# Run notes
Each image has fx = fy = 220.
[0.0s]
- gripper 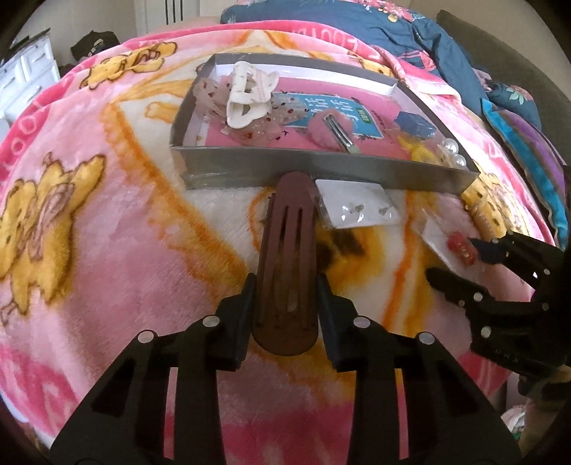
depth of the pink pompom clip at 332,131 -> The pink pompom clip at 332,131 appears at a camera distance of 0.169 meters.
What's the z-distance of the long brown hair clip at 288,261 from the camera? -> The estimated depth of the long brown hair clip at 288,261 from the camera is 0.116 meters.
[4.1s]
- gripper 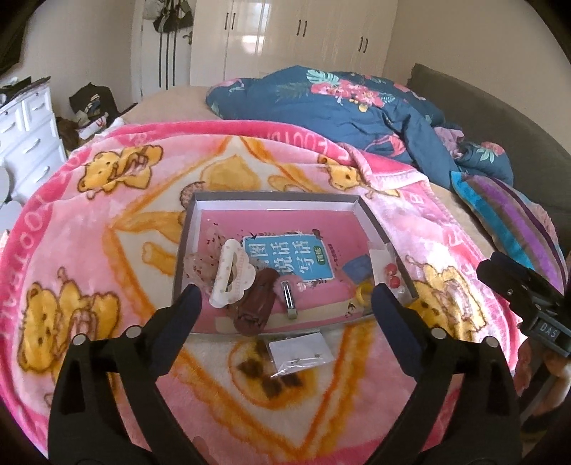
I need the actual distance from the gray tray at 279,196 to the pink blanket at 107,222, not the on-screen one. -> distance from the gray tray at 279,196 to the pink blanket at 107,222 is roughly 0.308 meters
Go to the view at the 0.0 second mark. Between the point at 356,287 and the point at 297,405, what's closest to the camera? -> Of the point at 356,287 and the point at 297,405, nearest the camera position is the point at 297,405.
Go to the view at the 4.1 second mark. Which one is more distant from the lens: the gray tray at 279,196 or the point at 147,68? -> Checking the gray tray at 279,196 against the point at 147,68, the farther from the camera turns out to be the point at 147,68.
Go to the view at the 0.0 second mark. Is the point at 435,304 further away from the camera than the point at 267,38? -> No
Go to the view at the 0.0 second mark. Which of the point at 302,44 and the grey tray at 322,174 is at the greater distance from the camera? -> Of the point at 302,44 and the grey tray at 322,174, the more remote from the camera is the point at 302,44.
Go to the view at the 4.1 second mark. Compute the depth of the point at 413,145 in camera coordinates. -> The z-distance from the camera to the point at 413,145 is 0.590 meters.
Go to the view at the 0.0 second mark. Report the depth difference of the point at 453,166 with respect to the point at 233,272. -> Along the optical axis, the point at 453,166 lies beyond the point at 233,272 by 0.063 meters.
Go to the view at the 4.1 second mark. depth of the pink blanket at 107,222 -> The distance between the camera and the pink blanket at 107,222 comes out to 0.285 meters.
